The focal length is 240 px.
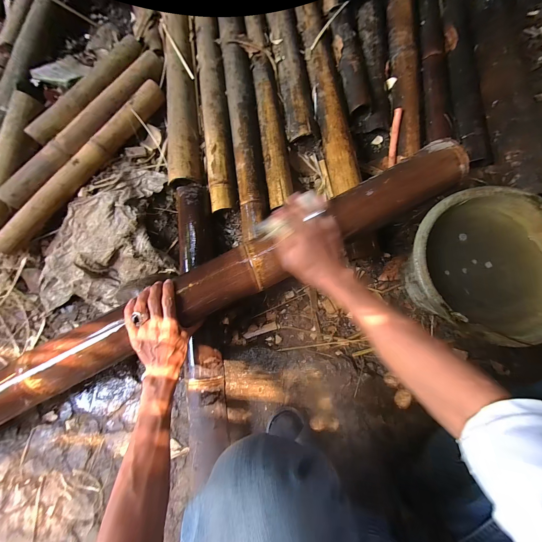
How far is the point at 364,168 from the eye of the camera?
679 mm

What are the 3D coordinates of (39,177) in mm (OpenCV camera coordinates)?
(-574, -231, 595)

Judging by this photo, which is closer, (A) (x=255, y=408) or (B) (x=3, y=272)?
(A) (x=255, y=408)

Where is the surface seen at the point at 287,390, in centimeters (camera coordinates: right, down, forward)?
(3.7, 27.6, 55.2)

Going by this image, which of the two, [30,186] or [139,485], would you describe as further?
[30,186]

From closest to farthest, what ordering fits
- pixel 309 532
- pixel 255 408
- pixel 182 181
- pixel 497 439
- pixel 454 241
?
1. pixel 309 532
2. pixel 497 439
3. pixel 454 241
4. pixel 255 408
5. pixel 182 181

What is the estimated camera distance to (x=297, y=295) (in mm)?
615

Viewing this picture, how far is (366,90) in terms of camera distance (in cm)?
63.8

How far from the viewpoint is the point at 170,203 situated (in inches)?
24.67

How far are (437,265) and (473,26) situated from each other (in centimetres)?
74.3

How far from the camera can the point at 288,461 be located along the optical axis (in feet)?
0.672

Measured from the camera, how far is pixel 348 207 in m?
0.432

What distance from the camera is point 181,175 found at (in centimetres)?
57.9

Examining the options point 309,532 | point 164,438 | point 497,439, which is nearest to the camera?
point 309,532

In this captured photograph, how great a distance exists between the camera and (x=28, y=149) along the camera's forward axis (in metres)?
0.639

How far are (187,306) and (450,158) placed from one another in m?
0.544

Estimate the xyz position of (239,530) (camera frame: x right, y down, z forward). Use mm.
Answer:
(-22, 184, 171)

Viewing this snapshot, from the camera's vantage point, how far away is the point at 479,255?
1.575 ft

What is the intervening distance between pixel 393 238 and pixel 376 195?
9.08 inches

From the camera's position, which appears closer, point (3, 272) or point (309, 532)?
point (309, 532)

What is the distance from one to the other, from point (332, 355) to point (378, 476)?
234mm

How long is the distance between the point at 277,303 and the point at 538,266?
0.531 meters

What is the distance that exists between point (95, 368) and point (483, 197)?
795 mm
